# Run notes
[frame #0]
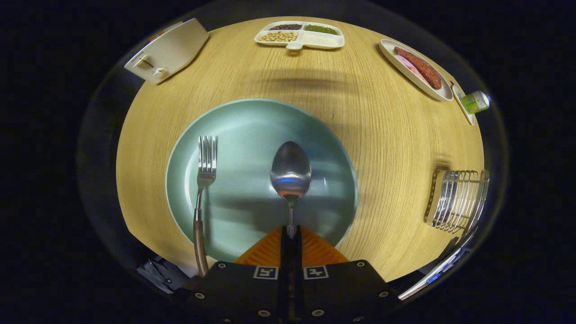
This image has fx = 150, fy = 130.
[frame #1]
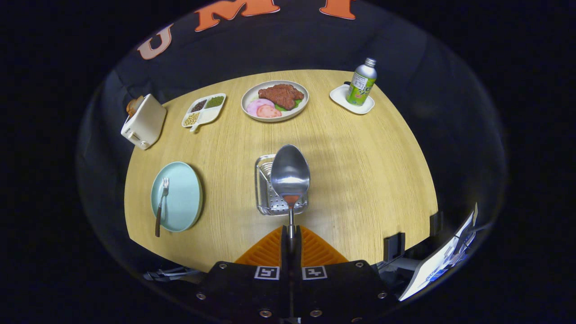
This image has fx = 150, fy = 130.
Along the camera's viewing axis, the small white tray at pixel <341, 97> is 0.404 metres out.
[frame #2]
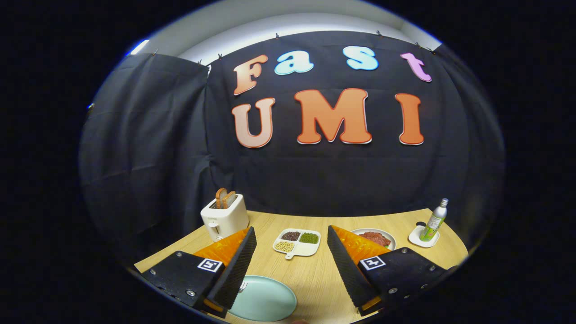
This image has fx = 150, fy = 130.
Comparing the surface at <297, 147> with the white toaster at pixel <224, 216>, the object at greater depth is the surface at <297, 147>.
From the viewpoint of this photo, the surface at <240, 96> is 0.798 metres away.
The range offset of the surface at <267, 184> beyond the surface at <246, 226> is 0.281 metres.
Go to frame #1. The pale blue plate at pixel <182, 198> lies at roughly 0.298 metres from the camera.
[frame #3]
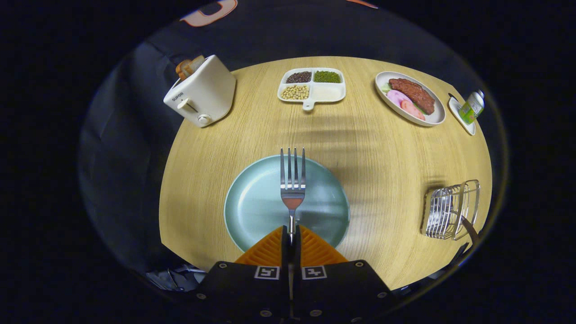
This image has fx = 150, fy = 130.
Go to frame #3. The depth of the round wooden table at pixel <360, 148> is 0.242 metres.
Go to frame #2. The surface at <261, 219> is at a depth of 0.693 metres.
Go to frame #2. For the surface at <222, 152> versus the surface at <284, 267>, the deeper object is the surface at <222, 152>.
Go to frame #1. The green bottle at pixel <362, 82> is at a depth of 0.288 metres.
